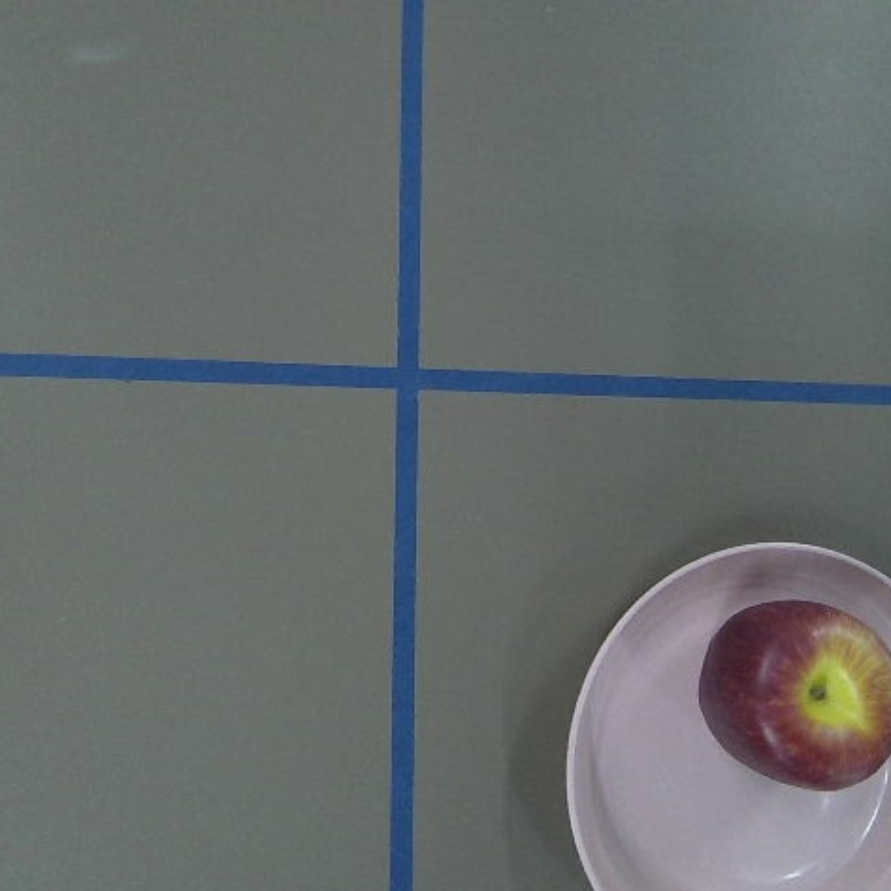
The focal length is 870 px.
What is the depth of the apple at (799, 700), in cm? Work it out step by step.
True size ≈ 7.4 cm
Endpoints: (779, 781), (823, 606)
Size in the image = sqrt((823 - 779)^2 + (781 - 606)^2) = 180 px
Distance from the camera = focal length * true size / size in the image = 870 * 7.4 / 180 = 35.8 cm
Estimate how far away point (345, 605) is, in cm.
39.3
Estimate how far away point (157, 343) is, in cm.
38.9
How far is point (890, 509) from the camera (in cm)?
43.6
